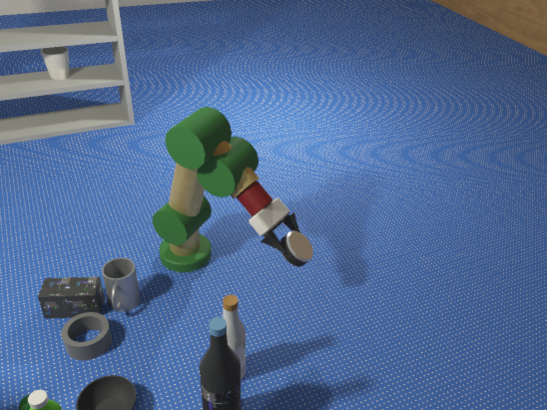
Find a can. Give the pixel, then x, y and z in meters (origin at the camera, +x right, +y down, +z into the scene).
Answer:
(296, 248), at (0.057, 0.105, 1.295)

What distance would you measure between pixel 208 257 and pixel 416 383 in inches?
25.16

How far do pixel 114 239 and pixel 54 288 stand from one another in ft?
0.95

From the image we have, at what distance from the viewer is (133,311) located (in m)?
1.37

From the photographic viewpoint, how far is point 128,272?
4.555ft

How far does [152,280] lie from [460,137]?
136.5cm

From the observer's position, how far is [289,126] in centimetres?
217.7

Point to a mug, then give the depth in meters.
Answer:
(123,287), 1.323 meters

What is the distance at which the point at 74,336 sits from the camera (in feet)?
4.25

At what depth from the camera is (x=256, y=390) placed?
119.2 cm

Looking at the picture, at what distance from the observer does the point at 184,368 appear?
123.6 cm

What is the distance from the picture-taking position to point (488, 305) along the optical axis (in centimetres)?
141.1

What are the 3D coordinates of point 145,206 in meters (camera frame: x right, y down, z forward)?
(-0.397, 0.006, 1.718)

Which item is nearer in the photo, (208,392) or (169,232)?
(208,392)

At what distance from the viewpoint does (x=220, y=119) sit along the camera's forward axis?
50.10 inches

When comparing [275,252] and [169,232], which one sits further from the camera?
[275,252]

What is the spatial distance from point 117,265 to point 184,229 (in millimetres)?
184

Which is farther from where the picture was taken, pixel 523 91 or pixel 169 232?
pixel 523 91

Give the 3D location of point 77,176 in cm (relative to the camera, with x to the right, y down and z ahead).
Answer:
(-64.7, -9.6, 184.4)
